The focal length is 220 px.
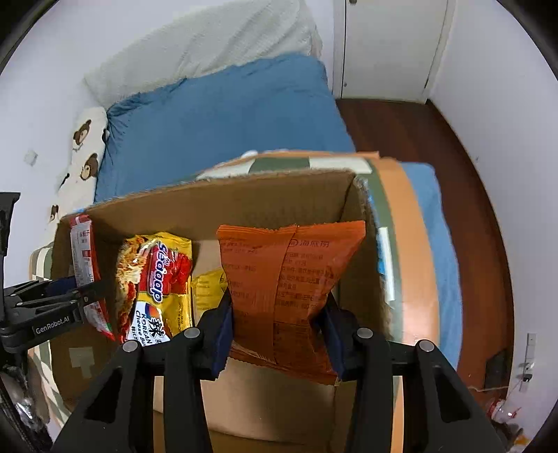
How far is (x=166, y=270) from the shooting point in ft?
0.659

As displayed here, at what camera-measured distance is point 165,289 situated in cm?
19.4

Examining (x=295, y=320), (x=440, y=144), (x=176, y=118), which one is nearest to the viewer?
(x=295, y=320)

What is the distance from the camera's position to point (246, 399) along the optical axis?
0.177 meters

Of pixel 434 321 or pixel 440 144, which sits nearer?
pixel 434 321

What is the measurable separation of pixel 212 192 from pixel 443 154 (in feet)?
5.650

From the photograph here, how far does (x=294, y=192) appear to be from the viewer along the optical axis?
13.8 centimetres

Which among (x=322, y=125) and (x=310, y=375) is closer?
(x=310, y=375)

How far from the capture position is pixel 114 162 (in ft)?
2.779

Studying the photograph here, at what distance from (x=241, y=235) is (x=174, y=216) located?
108 millimetres

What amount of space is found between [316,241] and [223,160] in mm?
735

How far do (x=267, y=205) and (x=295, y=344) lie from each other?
3.84 inches

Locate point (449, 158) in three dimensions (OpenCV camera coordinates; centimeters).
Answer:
(127.5, -57.8, 112.8)

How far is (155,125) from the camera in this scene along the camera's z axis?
2.879 ft

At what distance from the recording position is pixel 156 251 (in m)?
0.202

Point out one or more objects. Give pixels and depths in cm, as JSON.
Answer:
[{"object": "red-and-yellow noodle pack", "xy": [153, 279], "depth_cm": 19.2}, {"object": "orange snack bag", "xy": [289, 272], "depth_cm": 8.5}]

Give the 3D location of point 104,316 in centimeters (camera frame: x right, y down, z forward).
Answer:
(-18.4, 8.5, 16.3)

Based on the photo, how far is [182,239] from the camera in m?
0.207
